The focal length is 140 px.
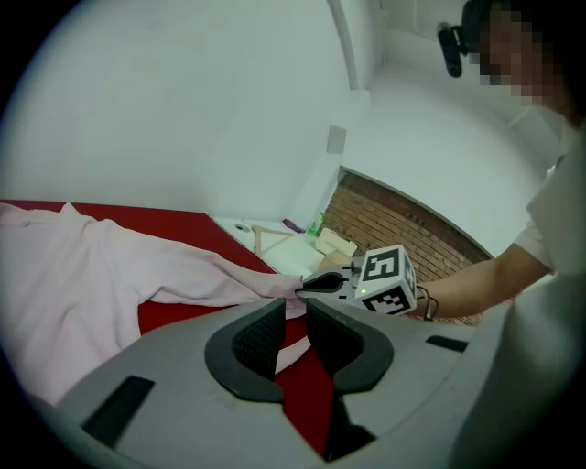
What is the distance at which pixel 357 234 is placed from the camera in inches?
47.00

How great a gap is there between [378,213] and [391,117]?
0.91 m

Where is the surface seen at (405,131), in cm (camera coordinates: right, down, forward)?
(93.6, -87.1, 83.6)

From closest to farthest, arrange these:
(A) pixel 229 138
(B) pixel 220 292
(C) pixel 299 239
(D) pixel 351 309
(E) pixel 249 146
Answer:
(D) pixel 351 309 → (B) pixel 220 292 → (A) pixel 229 138 → (E) pixel 249 146 → (C) pixel 299 239

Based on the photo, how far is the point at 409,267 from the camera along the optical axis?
15.6cm

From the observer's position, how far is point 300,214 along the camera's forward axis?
1126 mm

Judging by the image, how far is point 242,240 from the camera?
1.479 feet

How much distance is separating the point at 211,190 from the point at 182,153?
174 mm

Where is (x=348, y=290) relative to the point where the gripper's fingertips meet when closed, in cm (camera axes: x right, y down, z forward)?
(7.5, 3.8, 9.2)

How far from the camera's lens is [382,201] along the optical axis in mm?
1102

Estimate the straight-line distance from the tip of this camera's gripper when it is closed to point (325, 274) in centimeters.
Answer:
14.9

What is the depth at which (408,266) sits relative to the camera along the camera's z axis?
153 mm

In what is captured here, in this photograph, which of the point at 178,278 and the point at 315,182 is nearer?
the point at 178,278

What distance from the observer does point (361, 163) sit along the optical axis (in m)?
1.01

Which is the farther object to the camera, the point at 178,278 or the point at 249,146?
the point at 249,146

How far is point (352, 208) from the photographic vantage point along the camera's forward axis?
1.21 m

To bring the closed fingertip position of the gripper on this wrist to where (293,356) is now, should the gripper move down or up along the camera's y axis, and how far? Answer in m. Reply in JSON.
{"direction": "down", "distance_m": 0.132}

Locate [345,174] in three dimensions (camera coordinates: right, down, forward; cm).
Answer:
(47.8, -56.1, 122.6)

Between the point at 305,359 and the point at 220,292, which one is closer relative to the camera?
the point at 305,359

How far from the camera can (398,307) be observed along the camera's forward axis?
0.14 m

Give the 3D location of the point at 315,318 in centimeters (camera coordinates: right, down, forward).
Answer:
(1.4, 6.1, 8.9)

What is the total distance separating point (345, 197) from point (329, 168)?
0.32 meters

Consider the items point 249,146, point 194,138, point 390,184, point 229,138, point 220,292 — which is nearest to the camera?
point 220,292

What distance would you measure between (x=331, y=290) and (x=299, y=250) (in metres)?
0.41

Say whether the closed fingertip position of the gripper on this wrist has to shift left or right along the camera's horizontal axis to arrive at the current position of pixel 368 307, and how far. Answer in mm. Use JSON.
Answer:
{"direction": "right", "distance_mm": 84}

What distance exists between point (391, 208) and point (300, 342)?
127.5 cm

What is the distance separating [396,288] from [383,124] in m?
1.44
